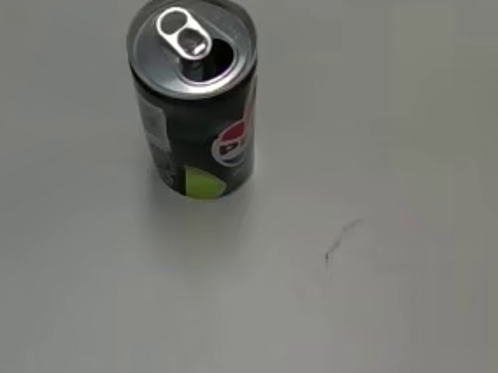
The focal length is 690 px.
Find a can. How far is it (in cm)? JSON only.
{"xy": [193, 97], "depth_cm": 26.5}
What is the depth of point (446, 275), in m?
0.354
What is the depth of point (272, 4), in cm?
40.2
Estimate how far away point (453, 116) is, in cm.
39.0
